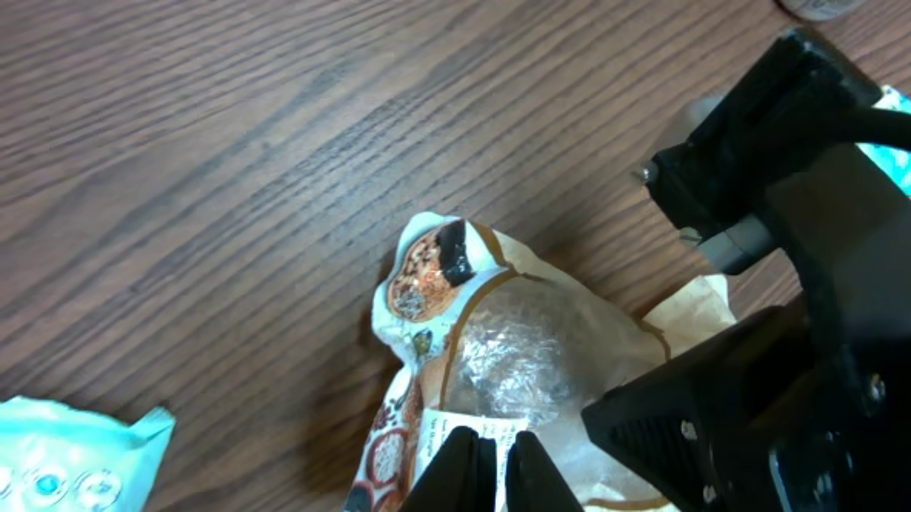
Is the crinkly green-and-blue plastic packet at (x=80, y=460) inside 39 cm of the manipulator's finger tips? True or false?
true
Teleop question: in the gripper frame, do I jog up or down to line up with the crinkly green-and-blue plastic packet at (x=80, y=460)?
down
